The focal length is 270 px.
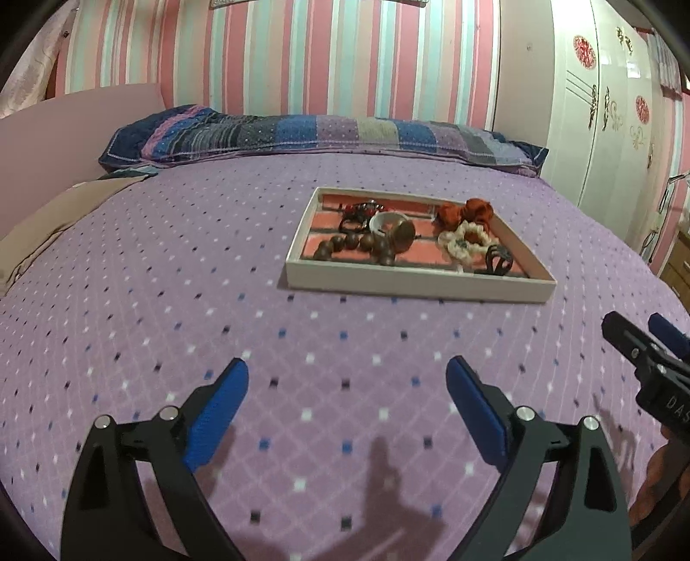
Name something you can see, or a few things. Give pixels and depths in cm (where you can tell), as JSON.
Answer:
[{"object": "rust scrunchie", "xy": [465, 213], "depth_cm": 38.7}, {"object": "long patchwork pillow", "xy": [318, 134], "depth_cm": 91.4}, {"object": "shallow white tray", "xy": [413, 288], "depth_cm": 26.7}, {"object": "white-strapped watch", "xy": [395, 229], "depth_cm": 32.2}, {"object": "black-and-red cord bracelet", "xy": [359, 213]}, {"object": "wooden bead bracelet", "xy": [349, 245]}]

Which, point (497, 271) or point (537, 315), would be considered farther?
point (497, 271)

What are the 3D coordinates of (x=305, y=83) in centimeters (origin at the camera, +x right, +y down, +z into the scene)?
(-24.0, -120.6, 125.9)

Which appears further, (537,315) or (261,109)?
(261,109)

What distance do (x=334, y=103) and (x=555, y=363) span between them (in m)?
1.67

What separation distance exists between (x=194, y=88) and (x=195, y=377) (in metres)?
1.90

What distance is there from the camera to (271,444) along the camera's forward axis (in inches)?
5.59

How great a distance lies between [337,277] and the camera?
0.26m

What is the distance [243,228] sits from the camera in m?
0.39

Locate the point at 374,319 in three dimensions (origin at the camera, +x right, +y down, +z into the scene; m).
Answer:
(0.028, 0.034, 0.245)

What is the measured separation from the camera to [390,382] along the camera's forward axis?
189 millimetres

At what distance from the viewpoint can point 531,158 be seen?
3.283 feet

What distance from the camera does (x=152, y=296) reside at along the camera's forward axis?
0.25 m

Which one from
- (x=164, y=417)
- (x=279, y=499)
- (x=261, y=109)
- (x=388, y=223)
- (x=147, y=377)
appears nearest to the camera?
(x=164, y=417)

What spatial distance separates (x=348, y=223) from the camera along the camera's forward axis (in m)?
0.40

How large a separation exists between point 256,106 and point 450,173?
1.28 metres

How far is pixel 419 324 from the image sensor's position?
0.24 metres

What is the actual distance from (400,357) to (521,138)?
63.14 inches
